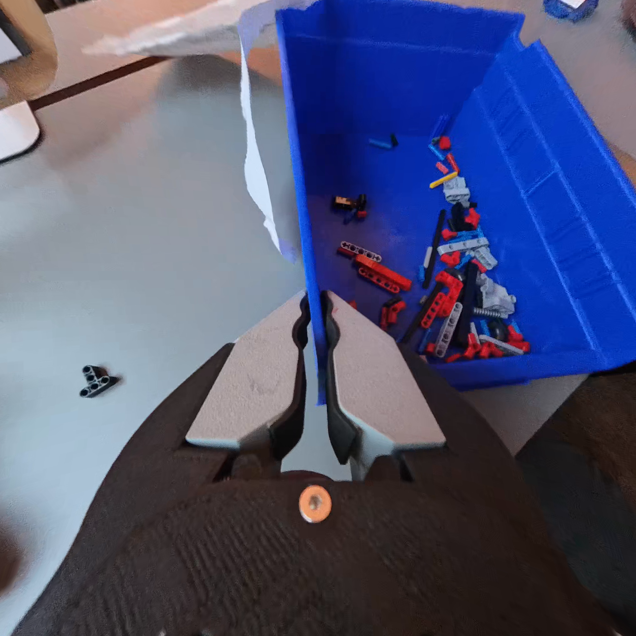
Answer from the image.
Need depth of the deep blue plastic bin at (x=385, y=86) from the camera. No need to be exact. 26 cm
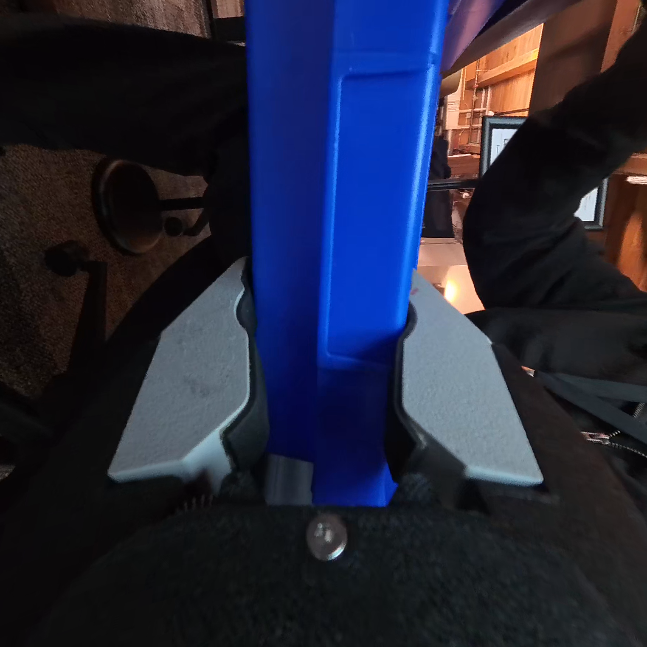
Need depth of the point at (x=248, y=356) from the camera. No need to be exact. 9 cm
